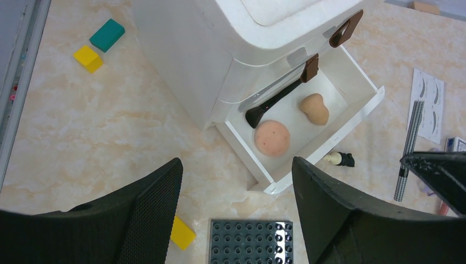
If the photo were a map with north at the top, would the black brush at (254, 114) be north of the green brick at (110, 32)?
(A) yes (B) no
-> (B)
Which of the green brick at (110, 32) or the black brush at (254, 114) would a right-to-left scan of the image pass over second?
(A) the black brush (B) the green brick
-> (B)
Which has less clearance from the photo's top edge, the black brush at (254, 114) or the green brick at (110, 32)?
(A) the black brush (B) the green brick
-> (B)
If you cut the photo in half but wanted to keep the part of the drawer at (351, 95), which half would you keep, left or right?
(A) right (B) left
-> (A)
